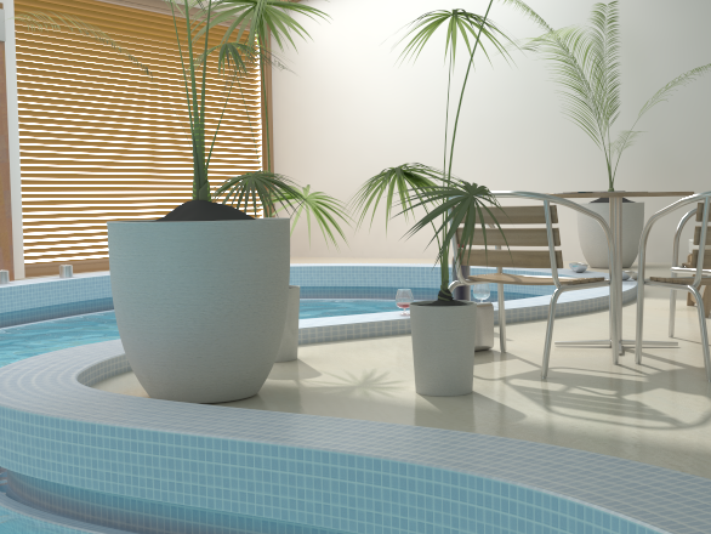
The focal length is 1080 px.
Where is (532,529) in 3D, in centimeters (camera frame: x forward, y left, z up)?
(232, -38, -57)

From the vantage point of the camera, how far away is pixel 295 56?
1374 cm

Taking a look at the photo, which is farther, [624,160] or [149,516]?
[624,160]

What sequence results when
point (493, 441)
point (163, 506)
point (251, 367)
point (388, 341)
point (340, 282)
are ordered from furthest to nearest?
point (340, 282), point (388, 341), point (251, 367), point (163, 506), point (493, 441)

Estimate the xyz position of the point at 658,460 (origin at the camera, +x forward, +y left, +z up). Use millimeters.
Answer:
(2852, -806, -516)

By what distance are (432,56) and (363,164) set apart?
1.58 metres

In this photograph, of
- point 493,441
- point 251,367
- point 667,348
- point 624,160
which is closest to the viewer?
point 493,441

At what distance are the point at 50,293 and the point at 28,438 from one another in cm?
597

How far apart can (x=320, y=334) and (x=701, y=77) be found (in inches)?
280

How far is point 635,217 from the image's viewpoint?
34.2ft

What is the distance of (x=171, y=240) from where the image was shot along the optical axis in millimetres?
3607

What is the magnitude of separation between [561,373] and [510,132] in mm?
8190

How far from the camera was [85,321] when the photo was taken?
29.7 ft

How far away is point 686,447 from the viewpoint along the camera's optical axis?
9.84ft

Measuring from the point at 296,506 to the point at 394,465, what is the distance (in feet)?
1.10

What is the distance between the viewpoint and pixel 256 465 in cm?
283

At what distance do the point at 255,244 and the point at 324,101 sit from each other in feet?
33.0

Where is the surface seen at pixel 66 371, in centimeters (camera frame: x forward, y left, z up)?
(406, 109, -40)

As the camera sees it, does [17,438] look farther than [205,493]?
Yes

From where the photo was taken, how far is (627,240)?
410 inches

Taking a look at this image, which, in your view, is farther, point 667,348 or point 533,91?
point 533,91

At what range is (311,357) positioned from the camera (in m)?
4.88

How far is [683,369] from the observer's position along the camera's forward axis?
434cm
